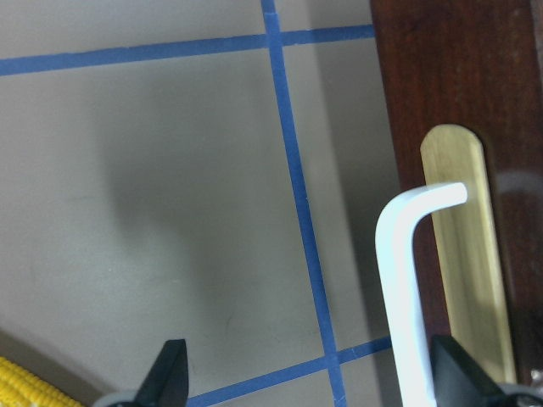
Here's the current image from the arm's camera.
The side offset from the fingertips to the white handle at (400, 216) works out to 30 mm right.
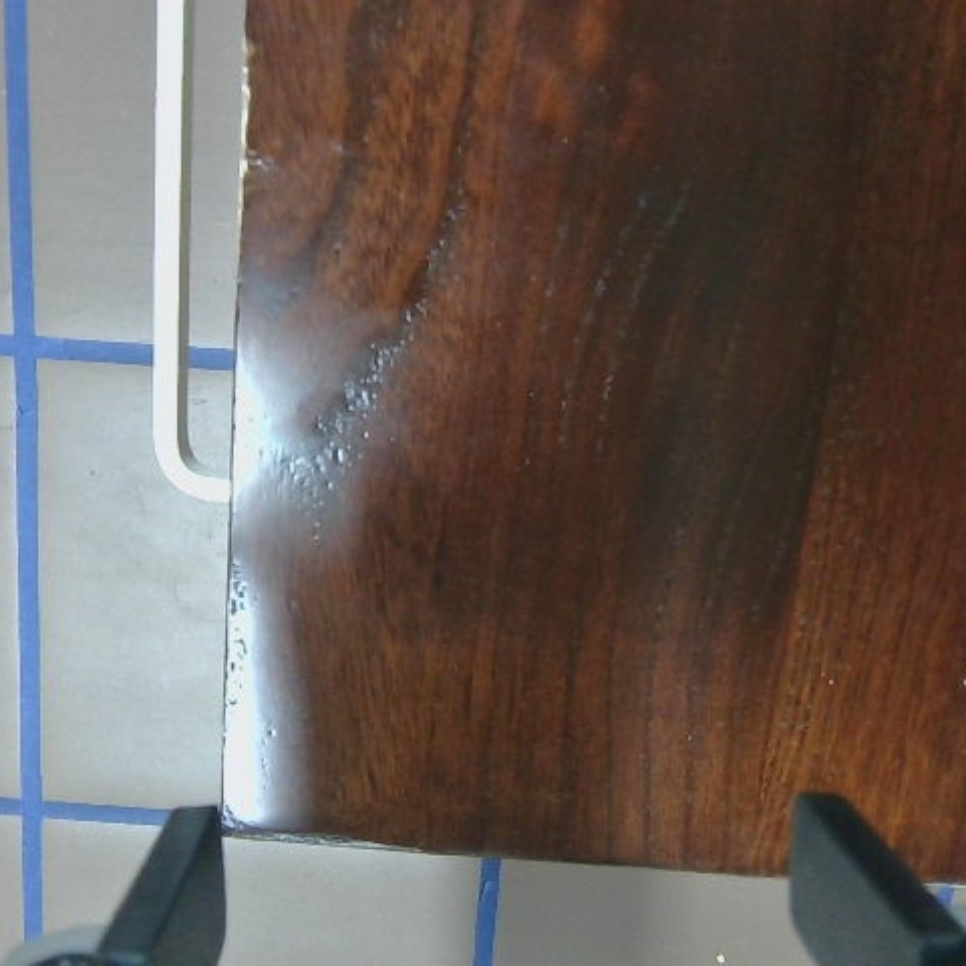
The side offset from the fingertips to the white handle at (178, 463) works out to 89 mm left.
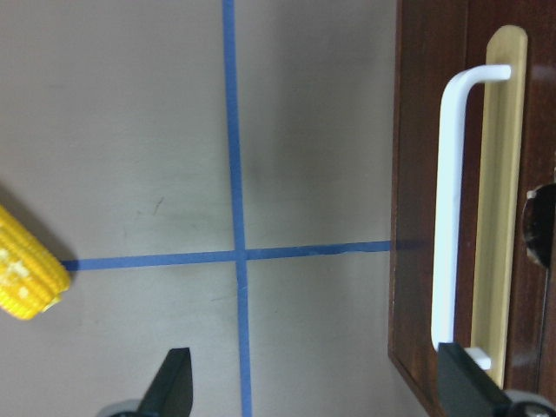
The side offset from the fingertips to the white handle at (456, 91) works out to 78 mm right.
